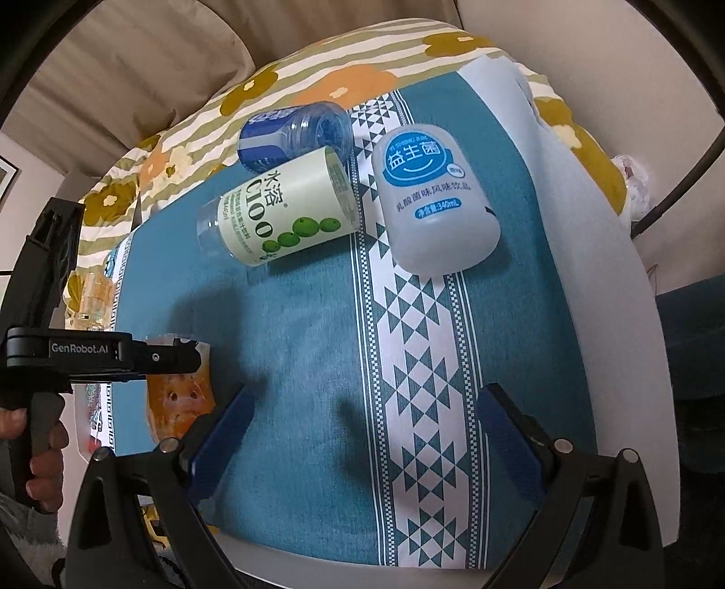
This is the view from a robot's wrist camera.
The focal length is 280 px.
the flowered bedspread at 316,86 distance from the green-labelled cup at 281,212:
27.8 inches
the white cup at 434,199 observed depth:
4.6 inches
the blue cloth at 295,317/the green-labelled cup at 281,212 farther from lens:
The blue cloth
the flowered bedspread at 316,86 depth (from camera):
22.8 inches
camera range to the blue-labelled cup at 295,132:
6.7 inches
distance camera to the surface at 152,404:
5.6 inches
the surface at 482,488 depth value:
4.9 inches
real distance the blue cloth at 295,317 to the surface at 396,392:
3.4 inches
